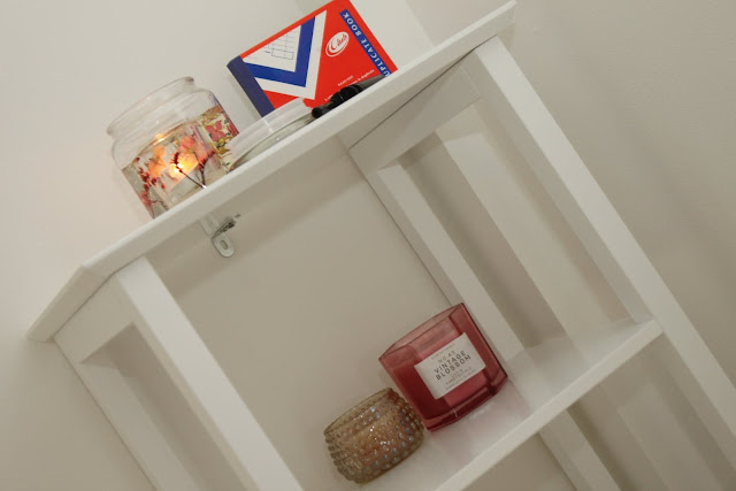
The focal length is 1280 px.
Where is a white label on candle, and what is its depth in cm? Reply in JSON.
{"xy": [450, 366], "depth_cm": 114.1}
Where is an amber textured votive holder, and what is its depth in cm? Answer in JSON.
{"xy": [374, 436], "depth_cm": 114.2}
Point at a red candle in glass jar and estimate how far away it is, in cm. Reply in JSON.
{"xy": [444, 368], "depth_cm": 113.9}
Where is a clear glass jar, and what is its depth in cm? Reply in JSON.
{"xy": [171, 144], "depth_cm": 108.7}
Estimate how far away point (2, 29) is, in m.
1.189
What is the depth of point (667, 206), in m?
1.174
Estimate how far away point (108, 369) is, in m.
1.174
